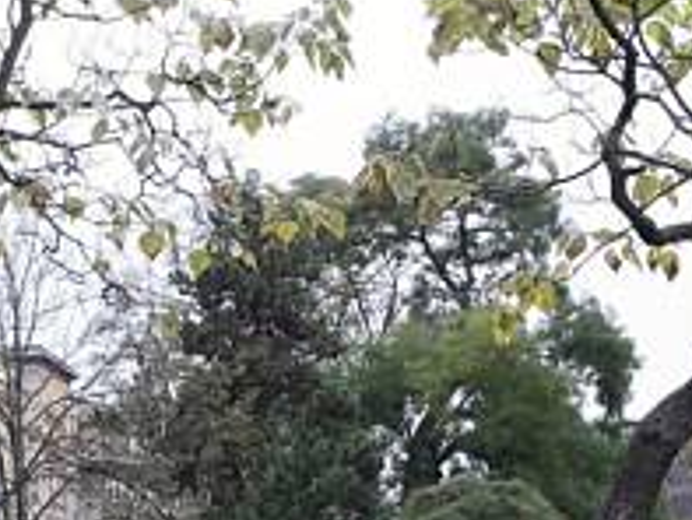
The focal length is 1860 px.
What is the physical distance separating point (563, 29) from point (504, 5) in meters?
0.21

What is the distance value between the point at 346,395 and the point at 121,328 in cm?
363

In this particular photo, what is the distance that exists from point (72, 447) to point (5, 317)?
3154mm

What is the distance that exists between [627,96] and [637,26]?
0.15 m

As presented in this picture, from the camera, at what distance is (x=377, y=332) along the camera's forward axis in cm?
3995

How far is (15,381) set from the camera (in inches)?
956

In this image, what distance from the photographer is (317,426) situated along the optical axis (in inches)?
1083

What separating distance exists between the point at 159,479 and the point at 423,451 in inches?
255

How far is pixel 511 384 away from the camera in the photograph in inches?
1283

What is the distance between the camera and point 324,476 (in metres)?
25.8

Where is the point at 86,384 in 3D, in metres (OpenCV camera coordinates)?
(-3.69, 1.79, 26.77)

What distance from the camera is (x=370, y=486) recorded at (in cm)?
2997

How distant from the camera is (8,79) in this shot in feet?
17.1

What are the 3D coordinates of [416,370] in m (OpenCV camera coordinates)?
(1.24, 1.96, 32.86)

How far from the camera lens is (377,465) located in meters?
31.8

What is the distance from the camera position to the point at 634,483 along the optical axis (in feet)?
11.2

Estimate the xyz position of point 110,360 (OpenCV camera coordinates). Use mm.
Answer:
(-3435, 1480, 27560)
